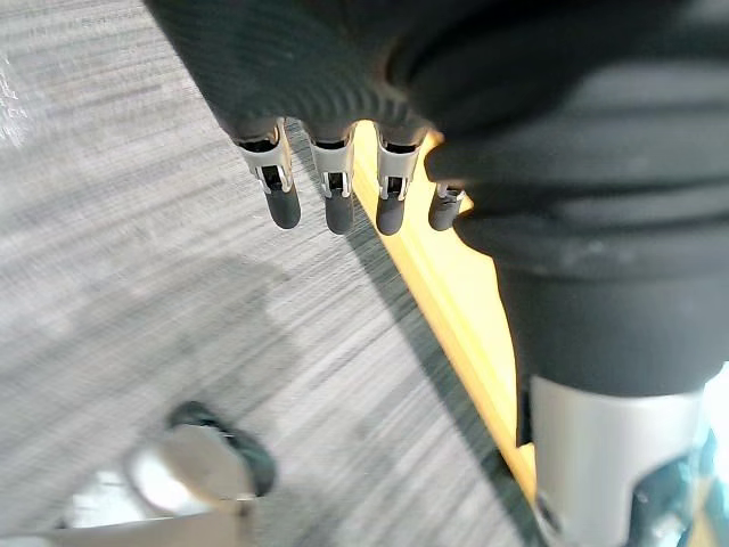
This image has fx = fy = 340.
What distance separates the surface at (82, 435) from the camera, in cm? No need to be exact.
It's roughly 42 cm from the lens.
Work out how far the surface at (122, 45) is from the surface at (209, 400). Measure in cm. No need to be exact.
55 cm
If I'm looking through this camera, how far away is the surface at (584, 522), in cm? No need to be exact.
I'd say 7 cm.
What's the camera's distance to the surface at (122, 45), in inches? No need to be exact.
20 in, roughly.
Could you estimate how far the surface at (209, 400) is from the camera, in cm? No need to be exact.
About 48 cm.
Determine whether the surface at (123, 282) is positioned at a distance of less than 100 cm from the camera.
Yes.
